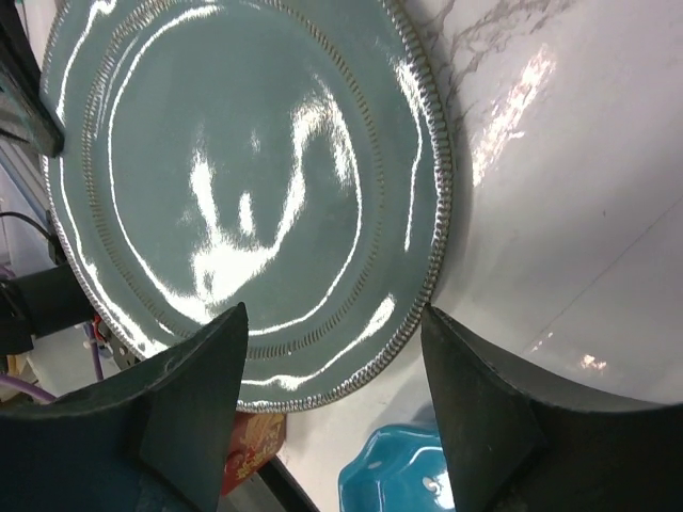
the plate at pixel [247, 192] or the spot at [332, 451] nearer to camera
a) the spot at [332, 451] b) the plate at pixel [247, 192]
b)
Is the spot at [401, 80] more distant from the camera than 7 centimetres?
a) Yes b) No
a)
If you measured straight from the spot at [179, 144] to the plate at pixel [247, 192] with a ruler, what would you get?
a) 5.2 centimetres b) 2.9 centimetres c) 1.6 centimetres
a)
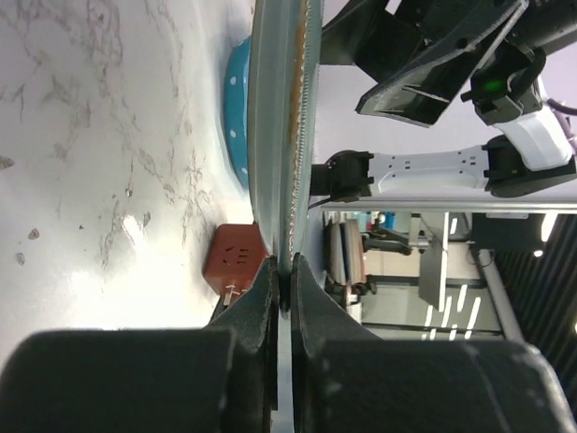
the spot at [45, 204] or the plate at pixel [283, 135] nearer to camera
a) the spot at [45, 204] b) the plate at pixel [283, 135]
b)
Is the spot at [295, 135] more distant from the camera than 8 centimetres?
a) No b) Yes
b)
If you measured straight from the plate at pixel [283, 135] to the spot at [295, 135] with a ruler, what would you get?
0.3 centimetres
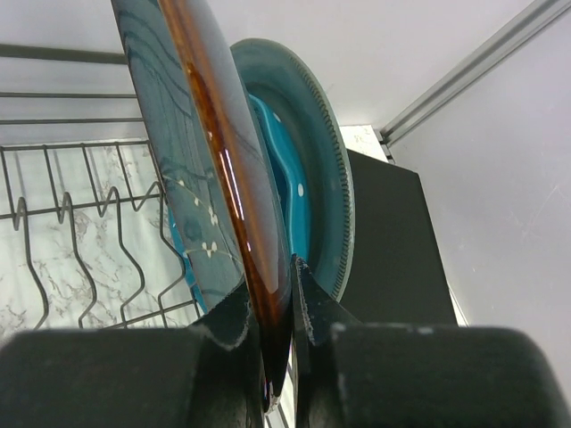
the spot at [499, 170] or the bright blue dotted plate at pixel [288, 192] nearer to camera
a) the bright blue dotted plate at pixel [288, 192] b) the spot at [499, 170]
a)
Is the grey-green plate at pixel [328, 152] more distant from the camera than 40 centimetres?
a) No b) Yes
a)
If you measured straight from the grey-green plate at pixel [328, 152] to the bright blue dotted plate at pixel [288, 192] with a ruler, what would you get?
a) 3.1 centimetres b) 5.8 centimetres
a)
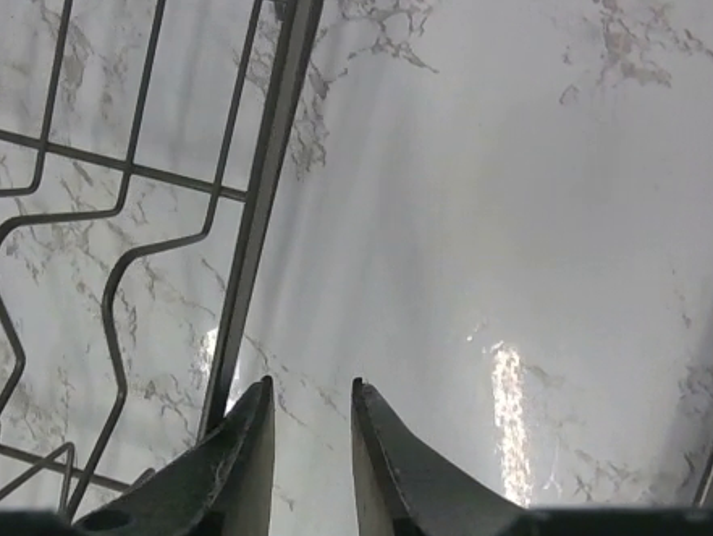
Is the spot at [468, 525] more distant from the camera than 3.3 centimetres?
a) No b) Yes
b)
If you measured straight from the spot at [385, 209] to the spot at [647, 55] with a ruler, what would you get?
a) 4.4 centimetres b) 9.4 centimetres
b)
